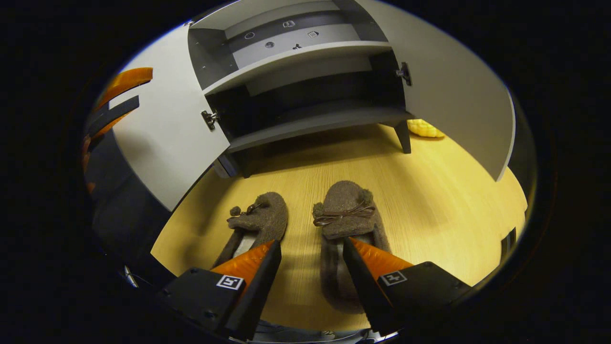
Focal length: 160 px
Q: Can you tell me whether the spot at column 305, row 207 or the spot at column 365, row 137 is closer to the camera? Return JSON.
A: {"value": "spot at column 305, row 207"}
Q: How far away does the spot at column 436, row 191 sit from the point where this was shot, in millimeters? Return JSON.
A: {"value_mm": 214}
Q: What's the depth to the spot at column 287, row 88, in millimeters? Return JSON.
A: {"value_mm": 509}
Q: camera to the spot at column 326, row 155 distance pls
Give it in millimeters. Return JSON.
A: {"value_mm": 428}
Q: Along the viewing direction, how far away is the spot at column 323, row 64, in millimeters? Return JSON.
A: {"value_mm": 427}
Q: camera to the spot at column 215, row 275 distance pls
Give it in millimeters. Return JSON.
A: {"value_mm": 62}
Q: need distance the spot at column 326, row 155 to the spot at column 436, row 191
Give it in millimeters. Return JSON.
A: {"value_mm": 308}
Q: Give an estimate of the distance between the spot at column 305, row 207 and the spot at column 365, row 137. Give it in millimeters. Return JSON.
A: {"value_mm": 321}
